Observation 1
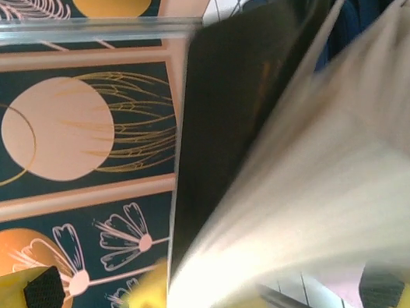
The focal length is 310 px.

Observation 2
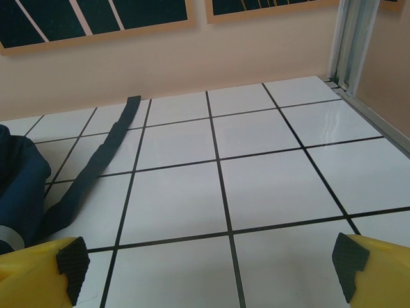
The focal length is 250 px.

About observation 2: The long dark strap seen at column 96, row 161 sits 31.4cm from the camera.
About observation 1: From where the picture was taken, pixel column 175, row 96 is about 83.6cm away.
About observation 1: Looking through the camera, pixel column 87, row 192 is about 72.8cm away.
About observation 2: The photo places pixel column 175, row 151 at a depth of 32.0cm.
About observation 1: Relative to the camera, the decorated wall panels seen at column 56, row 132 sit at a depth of 73.7cm.
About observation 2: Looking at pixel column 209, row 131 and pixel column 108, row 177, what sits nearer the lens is pixel column 108, row 177.
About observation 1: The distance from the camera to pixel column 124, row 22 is 80.7cm.
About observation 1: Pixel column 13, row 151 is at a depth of 70.2cm.
